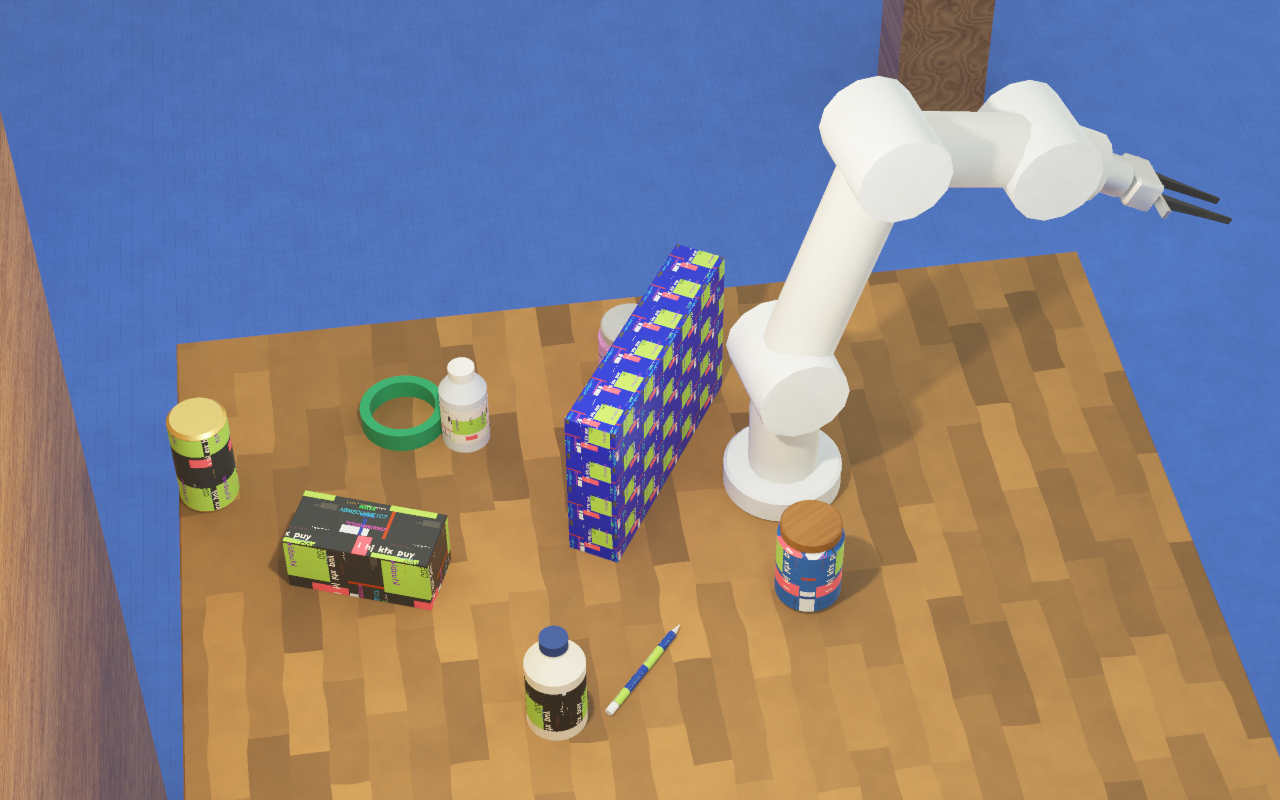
In this picture, how far from the camera is the surface at column 293, row 575, in m? A rough figure will do.
I'd estimate 2.7 m.
How far off is the box located at column 367, row 550 from whoever took this picture, in m? A rough figure will do.
Close to 2.6 m.
Find the distance between the surface at column 1260, row 258 and the camera. Give it in m. A rough figure will do.
Around 4.4 m.
Taking depth into account, what's the distance between the can located at column 202, row 454 and the bottle located at column 555, row 685, in m? A rough figure will do.
Close to 0.5 m.
I want to know how far the bottle located at column 555, row 685 is from the camera. Give it in m. A rough figure will do.
Roughly 2.5 m from the viewpoint.
